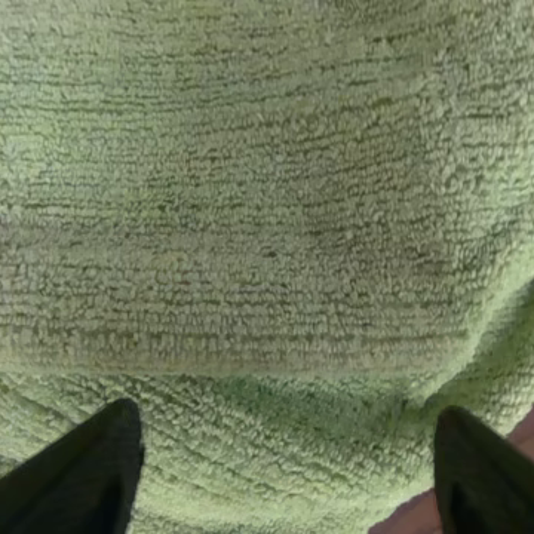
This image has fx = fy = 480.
The TCP, moving up or down in the tool frame to center on the green cloth at (249, 212), needs to go 2.9 centimetres up.
In this image, the depth of the green cloth at (249, 212) is roughly 13.3 centimetres.
The sideways correction needed to align the end effector with the green cloth at (249, 212) is 1.0 centimetres to the left.
